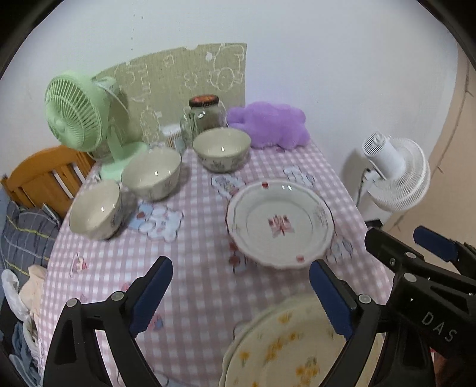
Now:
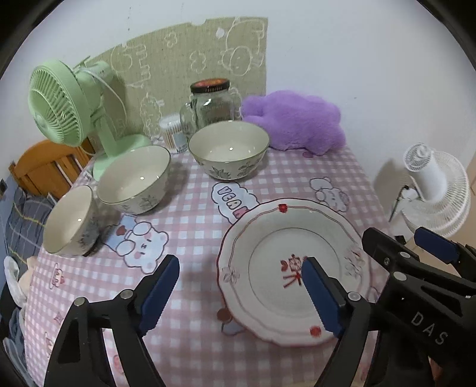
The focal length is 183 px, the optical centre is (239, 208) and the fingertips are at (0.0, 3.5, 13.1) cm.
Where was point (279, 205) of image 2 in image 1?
[263, 184]
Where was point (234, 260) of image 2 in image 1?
[236, 219]
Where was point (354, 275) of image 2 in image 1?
[322, 225]
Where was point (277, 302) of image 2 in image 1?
[269, 246]
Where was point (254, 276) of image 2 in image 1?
[250, 228]
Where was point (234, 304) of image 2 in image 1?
[241, 244]
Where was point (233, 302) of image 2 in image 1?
[240, 243]
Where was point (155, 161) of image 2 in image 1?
[168, 159]
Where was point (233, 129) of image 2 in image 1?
[224, 134]
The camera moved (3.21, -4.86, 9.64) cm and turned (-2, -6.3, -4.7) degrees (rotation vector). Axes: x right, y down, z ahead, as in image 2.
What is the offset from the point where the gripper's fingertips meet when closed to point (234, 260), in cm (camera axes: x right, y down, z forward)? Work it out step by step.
Same point in image 1: (236, 219)
Lens distortion: small
Corrected for the turn = (236, 219) rotated by (2, 6.3, 4.7) degrees = (256, 213)
Parallax in y = 213 - 260 = -47 px
Pixels from centre = 213 - 208 = 5 px
Depth = (focal length * move down - pixels from centre * move ahead) / parallax = (183 * (-4.86) - 5 * 9.64) / (-47) = (-889.38 - 48.2) / (-47) = -937.58 / (-47) = 19.9 cm
Right of the camera ≈ -0.6 cm
Down from the camera ≈ 5.9 cm
Offset = (right, down, depth) - fingertips = (-0.6, 5.9, 19.9) - (0.0, 3.5, 13.1) = (-0.6, 2.4, 6.8) cm
Would the fingertips close on that exact spot? no
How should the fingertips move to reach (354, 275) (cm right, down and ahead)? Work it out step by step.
Same point in image 1: (322, 225)
Lens distortion: too large to triangulate
Depth ≈ 17.3 cm
Right of the camera ≈ 13.5 cm
Down from the camera ≈ 7.9 cm
Offset = (right, down, depth) - fingertips = (13.5, 7.9, 17.3) - (0.0, 3.5, 13.1) = (13.5, 4.4, 4.2) cm
Would the fingertips close on that exact spot? no
